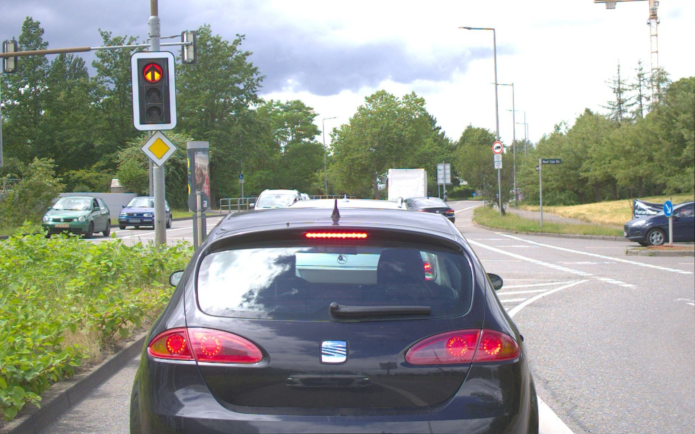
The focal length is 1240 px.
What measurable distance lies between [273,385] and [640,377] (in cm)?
648

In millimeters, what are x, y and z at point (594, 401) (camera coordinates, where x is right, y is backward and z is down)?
(1883, -9349, 1419)

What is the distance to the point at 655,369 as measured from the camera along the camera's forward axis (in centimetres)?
1102

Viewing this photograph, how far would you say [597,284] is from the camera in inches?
829

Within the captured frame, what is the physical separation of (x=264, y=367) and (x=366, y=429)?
0.46 m

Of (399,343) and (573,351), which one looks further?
(573,351)

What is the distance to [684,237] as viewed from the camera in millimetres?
38145

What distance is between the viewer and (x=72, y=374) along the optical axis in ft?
29.8

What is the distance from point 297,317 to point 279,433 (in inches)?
30.5

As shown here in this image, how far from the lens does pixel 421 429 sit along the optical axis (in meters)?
4.79

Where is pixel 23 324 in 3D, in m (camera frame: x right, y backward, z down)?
(-2.32, -8.93, 0.80)

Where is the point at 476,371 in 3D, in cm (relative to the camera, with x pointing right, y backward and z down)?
(52, -491, 62)

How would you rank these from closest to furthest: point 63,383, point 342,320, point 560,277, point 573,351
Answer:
point 342,320 < point 63,383 < point 573,351 < point 560,277

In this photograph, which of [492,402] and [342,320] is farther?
[342,320]

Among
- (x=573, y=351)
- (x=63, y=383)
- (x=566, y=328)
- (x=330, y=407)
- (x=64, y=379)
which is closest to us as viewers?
(x=330, y=407)

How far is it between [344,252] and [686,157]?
44.3 metres

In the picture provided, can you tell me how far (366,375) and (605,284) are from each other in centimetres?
1684

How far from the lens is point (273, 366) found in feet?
15.7

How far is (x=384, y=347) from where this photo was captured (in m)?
4.84

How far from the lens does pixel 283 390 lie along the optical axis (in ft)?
15.6

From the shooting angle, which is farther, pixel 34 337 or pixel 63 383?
pixel 34 337

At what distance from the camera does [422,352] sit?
16.0 feet

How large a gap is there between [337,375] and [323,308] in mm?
685
